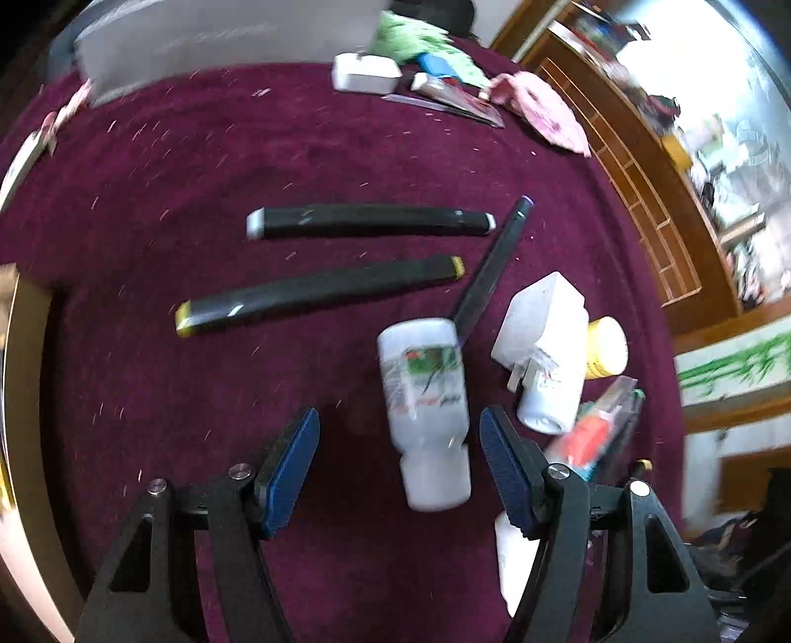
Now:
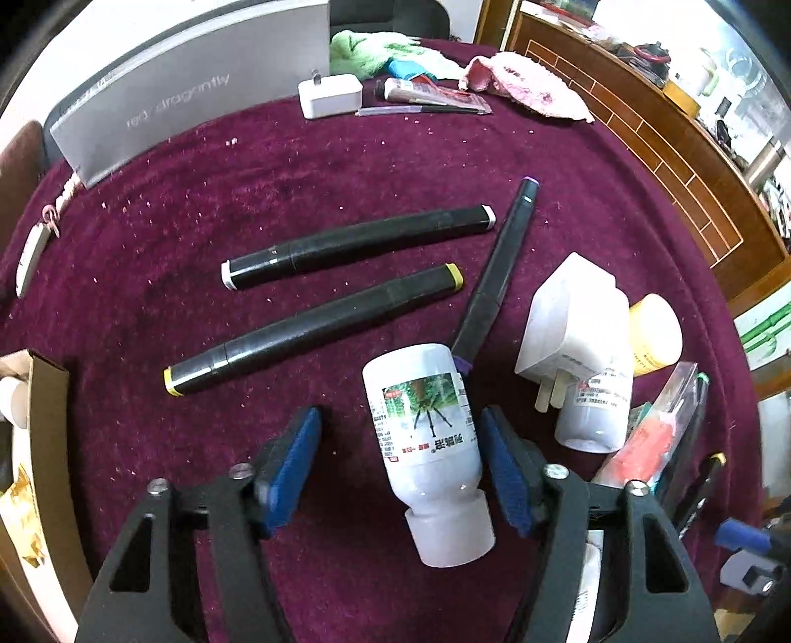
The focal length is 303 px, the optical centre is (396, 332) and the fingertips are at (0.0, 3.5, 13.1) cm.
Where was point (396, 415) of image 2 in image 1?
[412, 373]
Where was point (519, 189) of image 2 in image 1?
[516, 204]
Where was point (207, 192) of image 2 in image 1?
[232, 138]
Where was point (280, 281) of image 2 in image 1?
[302, 240]
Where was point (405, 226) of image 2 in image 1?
[424, 217]
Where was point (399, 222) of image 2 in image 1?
[418, 212]
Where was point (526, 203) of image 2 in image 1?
[520, 218]
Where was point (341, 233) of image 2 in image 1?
[367, 209]
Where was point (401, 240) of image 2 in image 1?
[418, 227]
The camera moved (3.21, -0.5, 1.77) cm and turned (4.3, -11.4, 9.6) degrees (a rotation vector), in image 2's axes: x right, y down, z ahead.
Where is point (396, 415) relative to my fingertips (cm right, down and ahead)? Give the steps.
In image 1: (412, 373)
Lens distortion: small
With the camera's turn undone = (412, 373) rotated by (-4.3, 11.4, -9.6) degrees = (483, 390)
Disparity in x = 483 - 396 = 87 px
Pixels from centre = 483 - 396 = 87 px
Depth = (focal length · move right - pixels from centre · move ahead) / disparity = (303 · 3.21 - 87 · 1.77) / 87 = (972.63 - 153.99) / 87 = 818.64 / 87 = 9.4 cm
Right of the camera = (x - centre x) · depth / focal length = (396 - 396) · 9.4 / 303 = 0.0 cm
Down from the camera = (y - centre y) · depth / focal length = (415 - 332) · 9.4 / 303 = 2.6 cm
From the fingertips = (right, down, depth) - fingertips = (0.0, 2.6, 9.4) - (0.0, 3.5, 13.1) = (0.0, -0.9, -3.7) cm
Would closing now pinch that exact spot? maybe
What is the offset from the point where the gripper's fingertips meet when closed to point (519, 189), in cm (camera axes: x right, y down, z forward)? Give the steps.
In image 1: (516, 204)
Lens distortion: too large to triangulate
Estimated depth ≈ 16.5 cm
Right of the camera ≈ 7.8 cm
Down from the camera ≈ -9.1 cm
From the fingertips = (right, down, depth) - fingertips = (7.8, -9.1, 16.5) - (0.0, 3.5, 13.1) = (7.8, -12.6, 3.4) cm
Would closing now pinch that exact spot? no
